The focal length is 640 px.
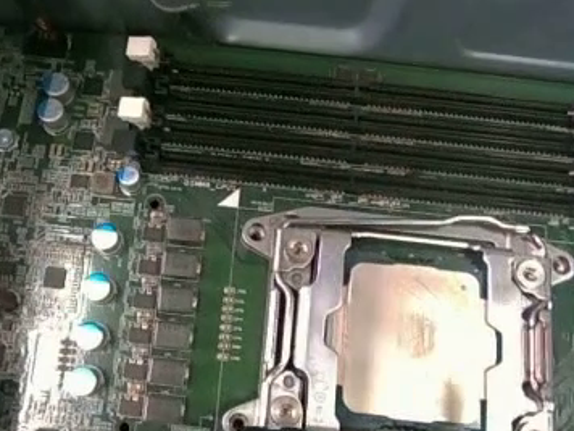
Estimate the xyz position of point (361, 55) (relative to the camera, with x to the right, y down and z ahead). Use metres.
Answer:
(0.025, -0.053, 0.216)

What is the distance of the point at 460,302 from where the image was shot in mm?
190

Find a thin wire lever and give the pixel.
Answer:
(410, 225)

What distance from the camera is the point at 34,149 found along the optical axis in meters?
0.195

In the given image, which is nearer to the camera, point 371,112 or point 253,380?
point 253,380

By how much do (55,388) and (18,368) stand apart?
1.2 centimetres

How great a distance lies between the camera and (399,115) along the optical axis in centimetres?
20.8

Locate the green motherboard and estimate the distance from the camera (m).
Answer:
[200,301], 0.189 m

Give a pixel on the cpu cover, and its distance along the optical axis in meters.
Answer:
[300, 333], 0.185 meters

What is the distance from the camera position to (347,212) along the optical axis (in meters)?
0.199

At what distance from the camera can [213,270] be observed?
191 millimetres

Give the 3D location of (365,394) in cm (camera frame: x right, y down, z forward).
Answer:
(2.1, 5.0, 18.1)

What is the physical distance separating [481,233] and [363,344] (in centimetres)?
5.2

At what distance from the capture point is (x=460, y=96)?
0.212 metres

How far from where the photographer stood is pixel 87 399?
0.178 metres

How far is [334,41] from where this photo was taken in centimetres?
21.2

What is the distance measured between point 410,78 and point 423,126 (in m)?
0.018

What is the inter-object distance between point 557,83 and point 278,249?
0.361ft

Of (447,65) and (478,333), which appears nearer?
(478,333)
